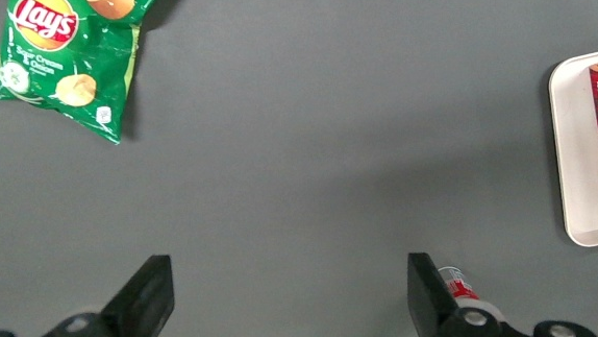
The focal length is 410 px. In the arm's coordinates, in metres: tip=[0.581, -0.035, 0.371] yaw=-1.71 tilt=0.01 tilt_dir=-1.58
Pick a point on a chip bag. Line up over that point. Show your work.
Chip bag: pixel (69, 26)
Spot straight below the gripper: (302, 119)
Gap right in the picture ≈ -0.242 m
Gap up in the picture ≈ 0.114 m
Picture right, in the arm's axes = (cos(yaw), sin(yaw)) = (cos(-1.71), sin(-1.71)) = (-0.139, -0.990)
Picture up, in the arm's axes = (-sin(yaw), cos(yaw)) = (0.990, -0.139)
Move = gap right × picture right + gap up × picture up = -0.242 × (-0.139, -0.990) + 0.114 × (0.990, -0.139) = (0.146, 0.224) m
Target = tip + move = (0.581, -0.035) + (0.146, 0.224) = (0.727, 0.189) m
Length of the move = √(0.146² + 0.224²) = 0.267 m
Lined up to begin with (within 0.02 m)? 0.267 ≥ 0.02, so no
